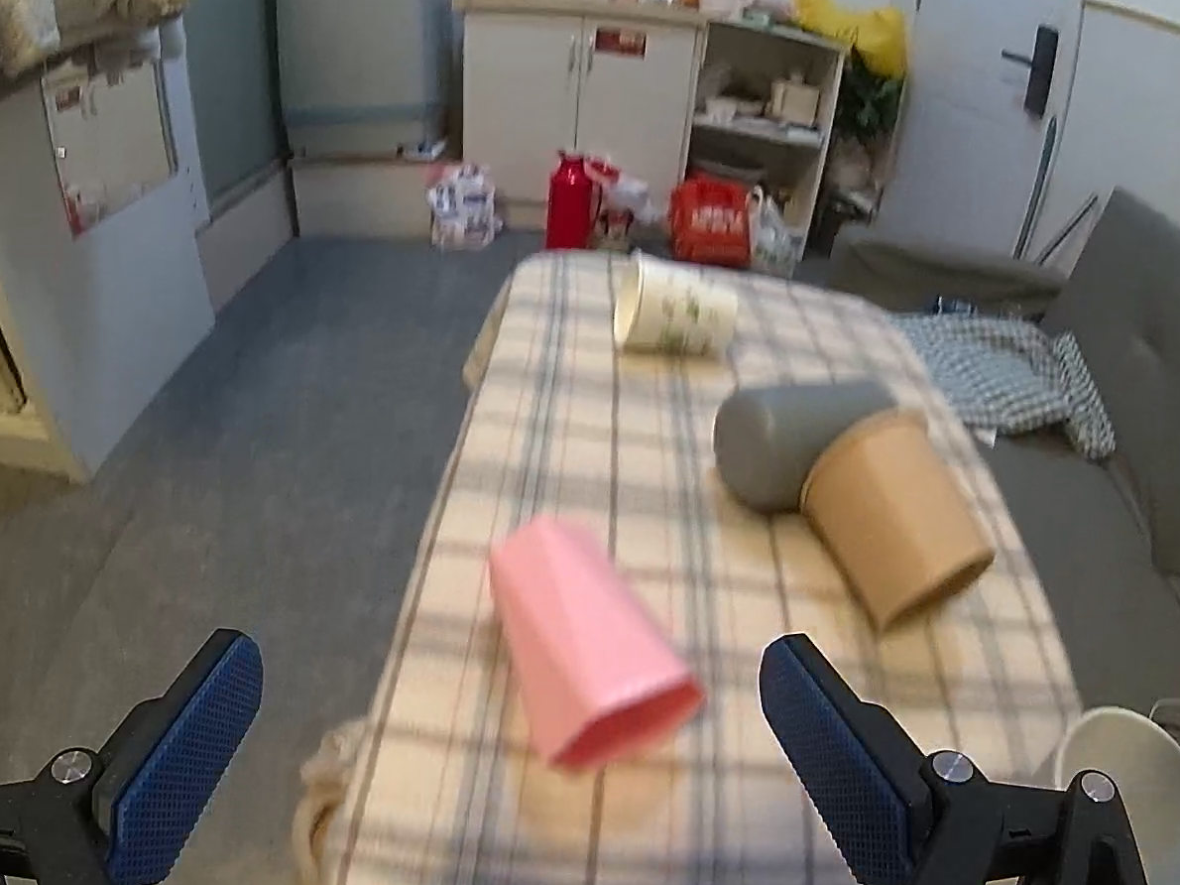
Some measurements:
1. Suppose a robot labels objects in order along a horizontal pass, and the tan cup at pixel (894,515) gets an earlier label than the red flask. Did it start at the right or left?
right
2. If the arm adds an item to the left end of the row formed by the tan cup at pixel (894,515) and the red flask, which one does it go next to, the tan cup at pixel (894,515) or the red flask?
the red flask
3. Would the right arm have the shorter reach to the grey cup at pixel (780,441), if arms stood at the photo's left and right edges?
yes
4. Would tapping the checked cloth at pixel (1018,381) from the right move it closer to the middle of the image?
yes
5. Does the white printed cup at pixel (676,321) fall short of being as close to the camera as the red flask?
no
6. Scanning the photo from top to bottom, do you reach the red flask before the pink cup at pixel (592,659)?
yes
